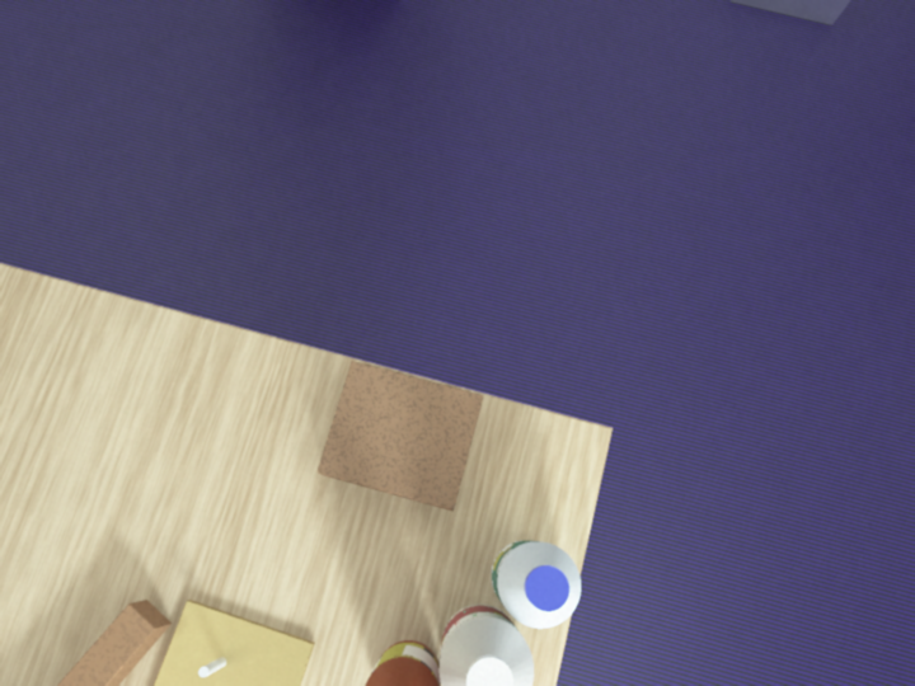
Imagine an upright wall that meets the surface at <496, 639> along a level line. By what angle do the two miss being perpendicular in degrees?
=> 58
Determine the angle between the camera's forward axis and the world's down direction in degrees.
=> 14
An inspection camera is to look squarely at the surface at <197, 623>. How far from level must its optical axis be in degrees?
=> 90
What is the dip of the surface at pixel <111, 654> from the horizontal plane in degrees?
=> 0
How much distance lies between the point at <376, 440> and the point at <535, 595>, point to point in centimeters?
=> 20.5
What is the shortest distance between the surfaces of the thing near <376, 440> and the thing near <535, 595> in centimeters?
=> 5.4
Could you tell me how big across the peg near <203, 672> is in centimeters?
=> 0.8
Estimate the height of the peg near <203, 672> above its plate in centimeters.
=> 4.8
